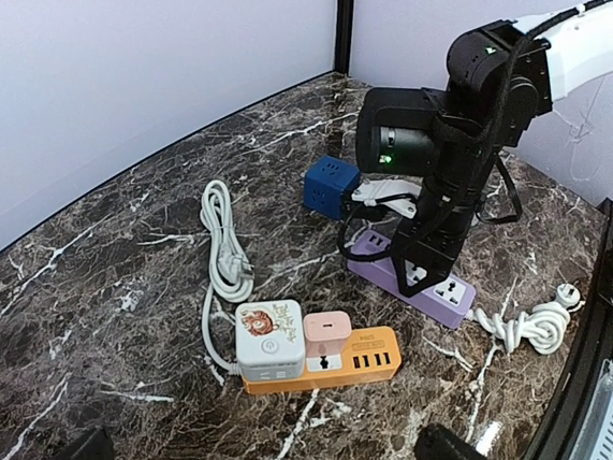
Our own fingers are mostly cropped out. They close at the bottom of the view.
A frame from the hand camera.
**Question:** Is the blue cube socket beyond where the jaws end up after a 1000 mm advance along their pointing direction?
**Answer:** no

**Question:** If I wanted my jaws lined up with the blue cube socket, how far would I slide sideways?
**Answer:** Centering the tool tip on the blue cube socket calls for a sideways translation of 86 mm right.

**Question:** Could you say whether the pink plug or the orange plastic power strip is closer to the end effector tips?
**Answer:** Of the pink plug and the orange plastic power strip, the one closer to the gripper's fingertips is the pink plug.

